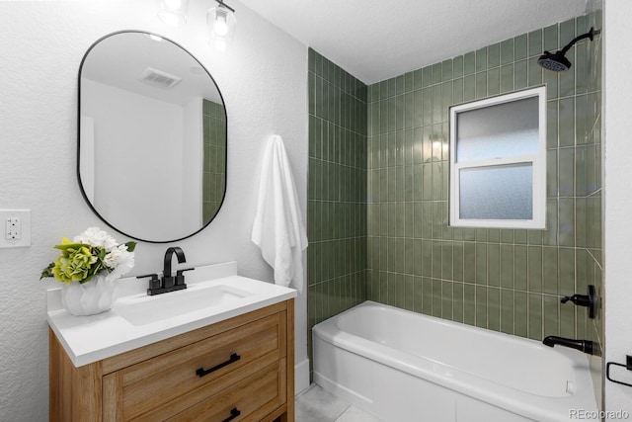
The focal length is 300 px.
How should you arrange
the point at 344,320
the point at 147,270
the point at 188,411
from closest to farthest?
the point at 188,411 → the point at 147,270 → the point at 344,320

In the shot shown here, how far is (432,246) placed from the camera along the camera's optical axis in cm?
242

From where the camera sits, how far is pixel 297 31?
202 cm

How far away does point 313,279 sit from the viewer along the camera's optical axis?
2.23 metres

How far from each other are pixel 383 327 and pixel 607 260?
1821mm

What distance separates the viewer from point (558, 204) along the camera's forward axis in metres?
1.89

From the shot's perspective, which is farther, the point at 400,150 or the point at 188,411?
the point at 400,150

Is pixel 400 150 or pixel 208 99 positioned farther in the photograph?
pixel 400 150

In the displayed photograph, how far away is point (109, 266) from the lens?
3.41 ft

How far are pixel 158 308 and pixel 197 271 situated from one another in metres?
0.27

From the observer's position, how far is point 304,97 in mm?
2188

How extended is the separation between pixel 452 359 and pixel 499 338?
0.37 m

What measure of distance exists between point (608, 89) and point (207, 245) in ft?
5.78

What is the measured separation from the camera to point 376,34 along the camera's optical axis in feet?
6.70

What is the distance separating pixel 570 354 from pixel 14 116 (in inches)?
114

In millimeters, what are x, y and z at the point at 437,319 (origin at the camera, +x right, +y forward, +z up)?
(965, 2355, -860)

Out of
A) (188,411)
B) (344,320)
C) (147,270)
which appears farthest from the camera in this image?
(344,320)

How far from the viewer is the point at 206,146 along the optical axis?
1566 millimetres

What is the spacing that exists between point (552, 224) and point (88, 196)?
2.54 meters

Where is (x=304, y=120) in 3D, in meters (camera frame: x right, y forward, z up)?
(-0.08, 2.19, 0.67)

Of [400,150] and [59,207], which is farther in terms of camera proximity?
[400,150]

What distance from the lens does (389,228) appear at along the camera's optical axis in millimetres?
2660

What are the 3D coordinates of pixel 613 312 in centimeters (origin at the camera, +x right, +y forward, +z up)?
(99, 98, -34)
